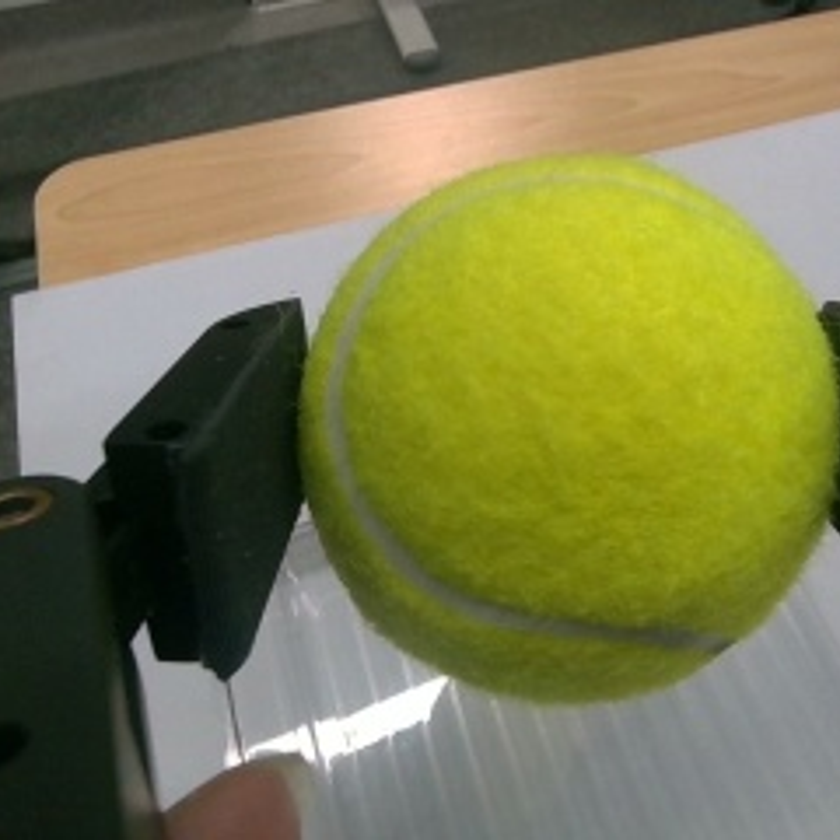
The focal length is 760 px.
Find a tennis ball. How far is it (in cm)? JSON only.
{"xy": [568, 404], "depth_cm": 8.2}
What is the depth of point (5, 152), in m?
1.32
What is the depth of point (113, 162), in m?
0.37
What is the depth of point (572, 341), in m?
0.08
